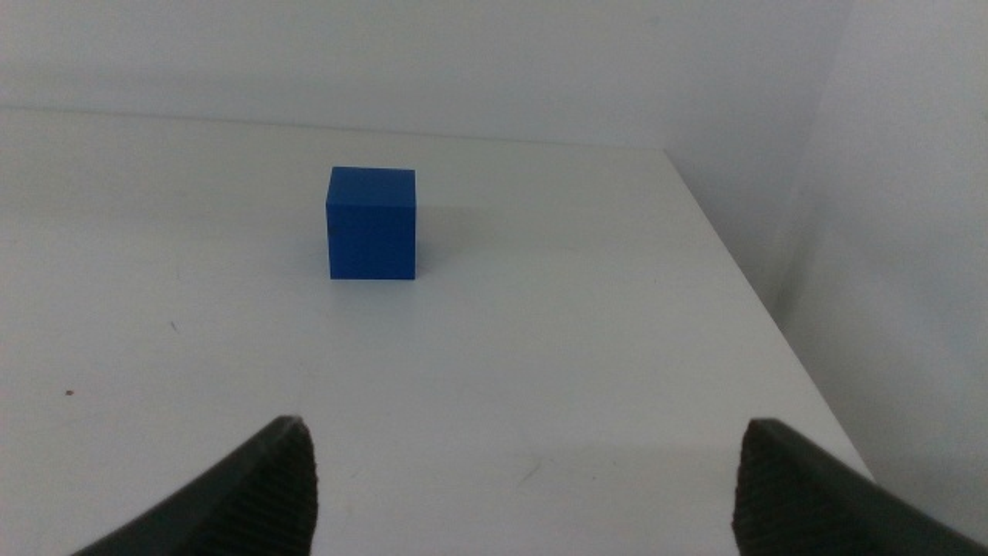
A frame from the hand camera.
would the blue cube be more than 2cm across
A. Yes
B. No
A
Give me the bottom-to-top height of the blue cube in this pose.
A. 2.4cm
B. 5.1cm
B
